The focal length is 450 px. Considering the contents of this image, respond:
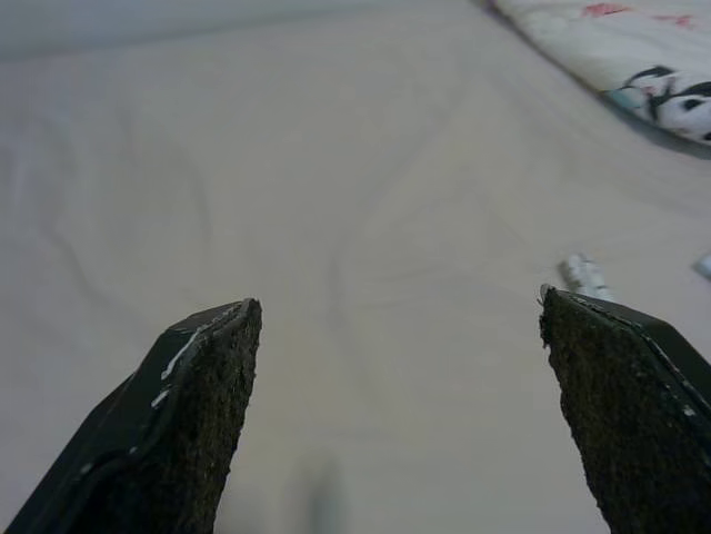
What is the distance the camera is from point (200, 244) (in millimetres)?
454

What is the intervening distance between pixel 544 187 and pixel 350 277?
0.773 feet

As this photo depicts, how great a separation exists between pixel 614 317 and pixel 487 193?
41.9 centimetres

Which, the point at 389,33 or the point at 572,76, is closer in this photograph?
the point at 572,76

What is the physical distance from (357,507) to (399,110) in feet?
1.531

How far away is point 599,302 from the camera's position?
89 millimetres

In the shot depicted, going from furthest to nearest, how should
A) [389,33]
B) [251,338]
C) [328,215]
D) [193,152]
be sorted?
[389,33], [193,152], [328,215], [251,338]

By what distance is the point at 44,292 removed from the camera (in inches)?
16.95

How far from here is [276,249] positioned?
1.452 feet

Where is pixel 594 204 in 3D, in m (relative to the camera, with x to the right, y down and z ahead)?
(0.242, -0.066, 0.458)

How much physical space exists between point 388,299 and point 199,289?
0.580 feet

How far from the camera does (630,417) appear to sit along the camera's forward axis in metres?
0.071

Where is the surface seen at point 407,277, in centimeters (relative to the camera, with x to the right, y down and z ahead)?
(4.4, 0.8, 41.5)

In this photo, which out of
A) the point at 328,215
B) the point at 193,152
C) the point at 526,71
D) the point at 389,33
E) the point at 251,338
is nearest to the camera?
the point at 251,338

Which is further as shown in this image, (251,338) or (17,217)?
(17,217)

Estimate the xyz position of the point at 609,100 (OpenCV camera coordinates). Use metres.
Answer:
(0.320, -0.215, 0.569)

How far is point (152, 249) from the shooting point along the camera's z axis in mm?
453

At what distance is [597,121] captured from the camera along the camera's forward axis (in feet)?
1.785

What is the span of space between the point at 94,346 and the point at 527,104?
0.564m

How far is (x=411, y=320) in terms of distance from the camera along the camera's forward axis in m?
0.387

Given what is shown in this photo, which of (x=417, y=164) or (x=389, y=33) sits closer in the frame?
(x=417, y=164)

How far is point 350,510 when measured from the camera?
30.5 cm

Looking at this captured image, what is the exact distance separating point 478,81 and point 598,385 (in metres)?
0.627
